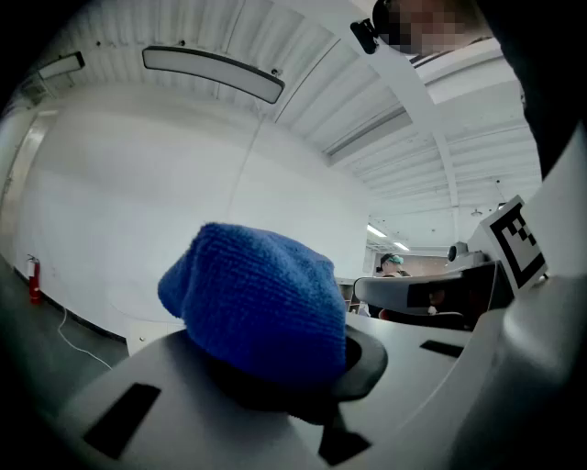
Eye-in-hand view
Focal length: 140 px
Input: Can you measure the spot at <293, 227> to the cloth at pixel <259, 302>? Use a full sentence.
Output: Measured in 3D, the distance from the spot at <293, 227> to the cloth at pixel <259, 302> is 1384 mm.
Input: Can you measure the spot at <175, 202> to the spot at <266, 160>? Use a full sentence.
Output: Measured in 3D, the distance from the spot at <175, 202> to the spot at <266, 160> is 936 mm.
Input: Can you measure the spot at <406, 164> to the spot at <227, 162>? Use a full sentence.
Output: Measured in 3D, the distance from the spot at <406, 164> to the spot at <227, 162> is 2204 mm.
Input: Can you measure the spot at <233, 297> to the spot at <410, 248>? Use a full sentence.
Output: Measured in 3D, the distance from the spot at <233, 297> to the spot at <410, 248> is 6203 mm.
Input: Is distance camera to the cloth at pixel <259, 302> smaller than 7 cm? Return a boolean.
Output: True
